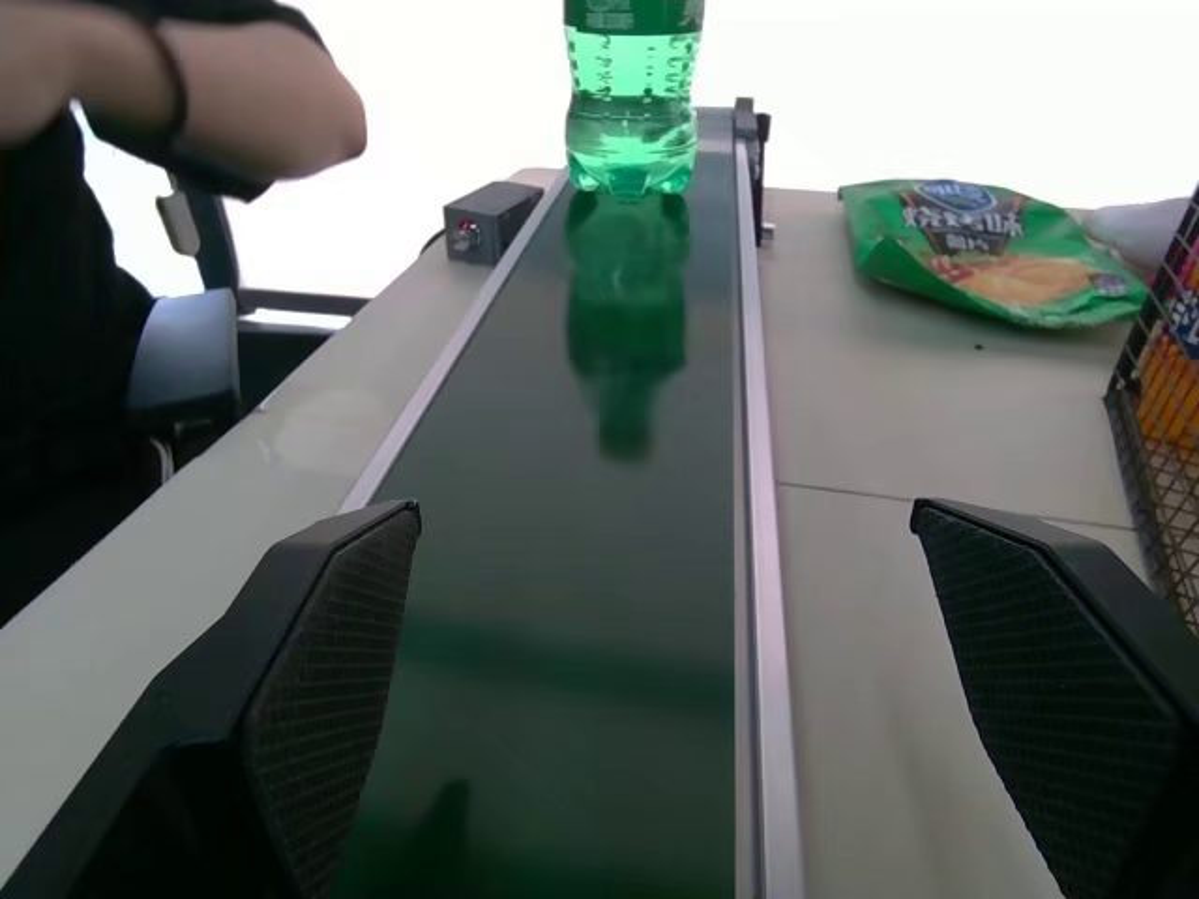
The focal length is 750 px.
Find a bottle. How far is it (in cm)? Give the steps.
Pixel: (634, 47)
Edges: (572, 101), (690, 101)
Apparent size = 690 - 572 = 118 px
Real size ~ 5.4 cm
Distance = focal length * real size / apparent size = 750 * 5.4 / 118 = 34.3 cm
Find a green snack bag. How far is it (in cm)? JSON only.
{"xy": [993, 251], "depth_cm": 42.4}
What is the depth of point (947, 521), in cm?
9.5
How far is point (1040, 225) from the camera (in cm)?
43.7
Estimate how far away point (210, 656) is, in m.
0.063
